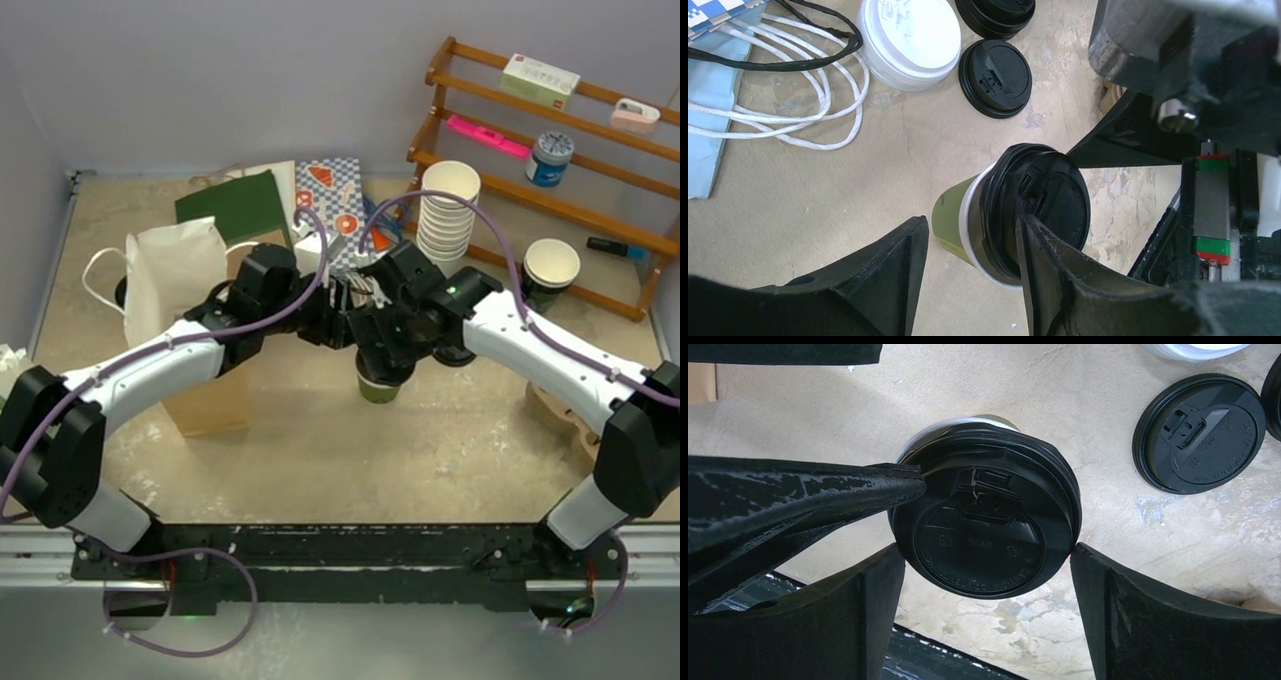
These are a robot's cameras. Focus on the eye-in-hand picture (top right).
the white lid at (911, 39) from gripper fingertips (centimeters): 17.9
the green cup at (950, 220) forward separation from the jaw tips along the tool axis (centimeters): 3.7
range to the spare black lid at (994, 77) from gripper tips (centimeters): 21.8
the green cup at (950, 220) lateral offset from jaws (centimeters; positive means left): +2.0
